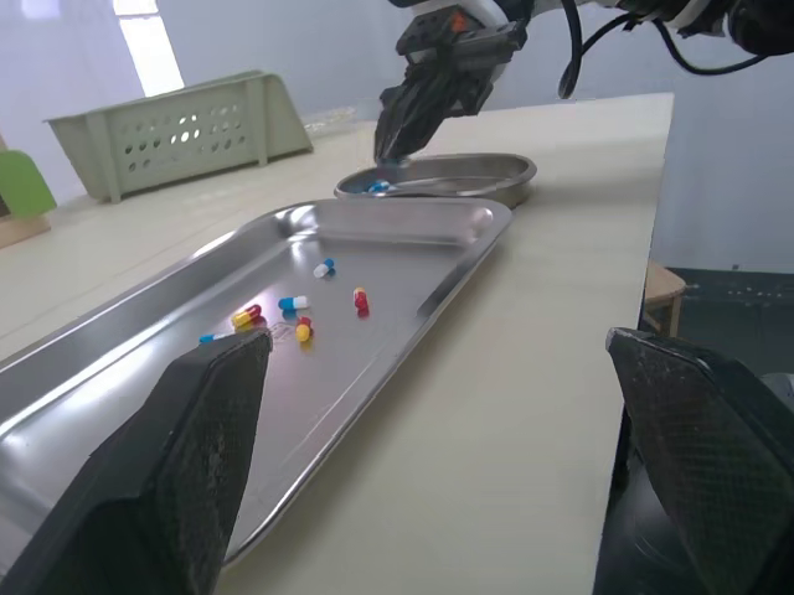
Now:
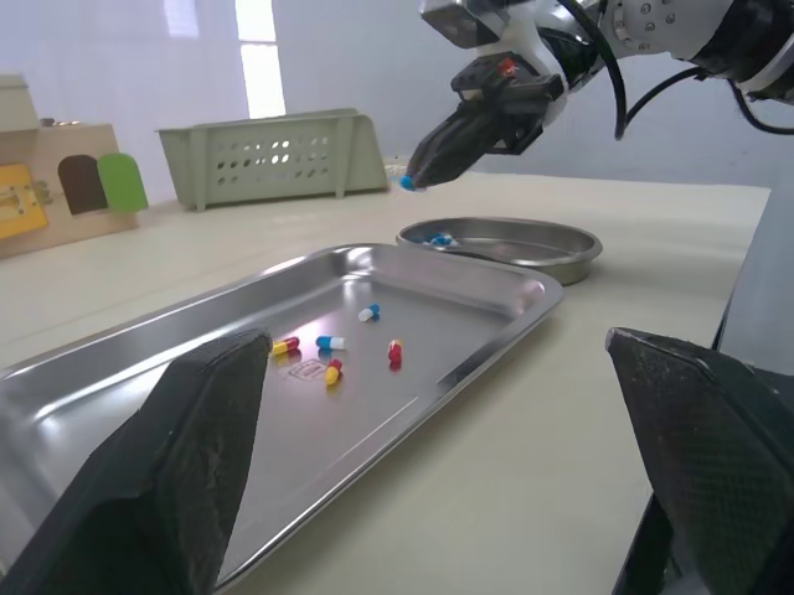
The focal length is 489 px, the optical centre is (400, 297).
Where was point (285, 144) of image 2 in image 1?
[194, 117]
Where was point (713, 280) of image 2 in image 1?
[641, 182]
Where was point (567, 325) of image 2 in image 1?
[519, 245]
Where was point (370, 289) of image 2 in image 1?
[319, 246]
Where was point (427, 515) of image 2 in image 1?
[430, 436]
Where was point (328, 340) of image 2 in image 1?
[290, 301]
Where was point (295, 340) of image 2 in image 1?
[257, 308]
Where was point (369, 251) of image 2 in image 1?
[311, 209]
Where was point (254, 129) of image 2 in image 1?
[157, 106]
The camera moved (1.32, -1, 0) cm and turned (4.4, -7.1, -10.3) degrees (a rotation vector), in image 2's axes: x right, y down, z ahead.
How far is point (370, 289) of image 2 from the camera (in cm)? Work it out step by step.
Same point in image 1: (319, 246)
Lens distortion: small
With the camera's turn undone = (319, 246) rotated by (-4.4, 7.1, 10.3) degrees = (387, 276)
Parallax in x = 387 - 370 = 17 px
Pixels from centre = 387 - 400 = -13 px
Depth = (focal length × move right - pixels from centre × move ahead) / parallax = (489 × 1.32 - (-13) × 0) / 17 = (645.48 - 0) / 17 = 645.48 / 17 = 38.0 cm
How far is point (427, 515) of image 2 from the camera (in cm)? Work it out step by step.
Same point in image 1: (430, 436)
Lens distortion: small
With the camera's turn undone = (430, 436) rotated by (-4.4, 7.1, 10.3) degrees = (463, 488)
Parallax in x = 463 - 427 = 36 px
Pixels from centre = 463 - 400 = 63 px
Depth = (focal length × move right - pixels from centre × move ahead) / parallax = (489 × 1.32 - 63 × 0) / 36 = (645.48 - 0) / 36 = 645.48 / 36 = 17.9 cm
